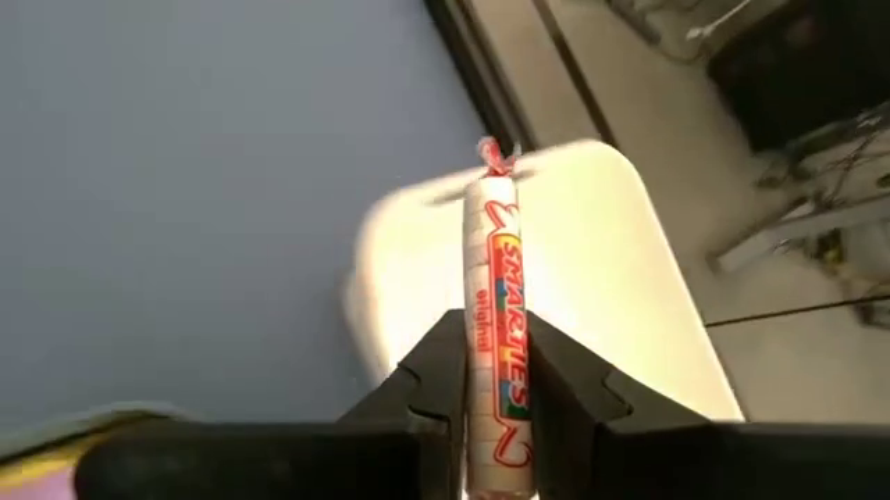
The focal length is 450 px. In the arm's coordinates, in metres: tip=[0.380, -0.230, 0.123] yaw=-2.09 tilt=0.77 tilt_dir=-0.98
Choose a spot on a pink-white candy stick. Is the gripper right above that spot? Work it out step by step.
Pink-white candy stick: at (497, 265)
Spot straight below the gripper: (367, 364)
Error right in the image ≈ -0.009 m, after correcting for the viewing angle (in raw pixels, the point is right of the landing spot)
Error up in the image ≈ 0.008 m
Image right, in the arm's axes = (cos(yaw), sin(yaw)) = (cos(-2.09), sin(-2.09)) = (-0.496, -0.868)
Image up, in the arm's axes = (-sin(yaw), cos(yaw)) = (0.868, -0.496)
Move = error right · image right + error up · image up = -0.009 · (-0.496, -0.868) + 0.008 · (0.868, -0.496) = (0.011, 0.004) m
New position = tip + move = (0.380, -0.230) + (0.011, 0.004) = (0.391, -0.226) m
Length of the move = √(0.011² + 0.004²) = 0.012 m
Lined up (within 0.02 m)? 0.012 < 0.02, so yes
